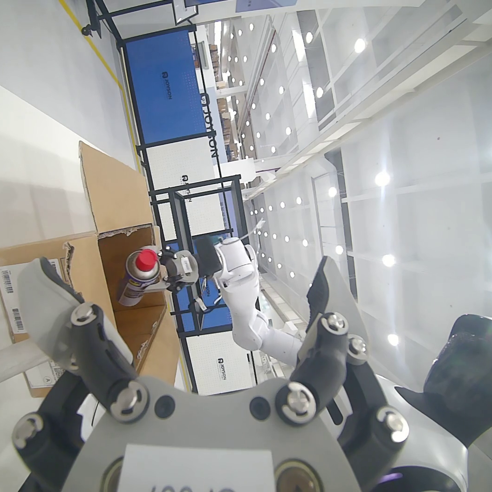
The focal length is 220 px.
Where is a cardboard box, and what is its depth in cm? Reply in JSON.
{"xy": [119, 209], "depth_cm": 37.0}
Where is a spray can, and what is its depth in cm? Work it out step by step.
Location: (142, 269)
Edge pixels: (125, 274), (154, 281)
Span in pixels = sqrt((154 - 125)^2 + (281 - 274)^2) = 30 px
Actual span ≈ 5.4 cm
Depth = focal length * actual span / span in pixels = 220 * 5.4 / 30 = 39.6 cm
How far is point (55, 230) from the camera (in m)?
0.442
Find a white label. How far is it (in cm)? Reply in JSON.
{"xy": [8, 274], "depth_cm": 30.7}
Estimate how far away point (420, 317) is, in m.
3.878
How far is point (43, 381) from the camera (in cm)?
33.0
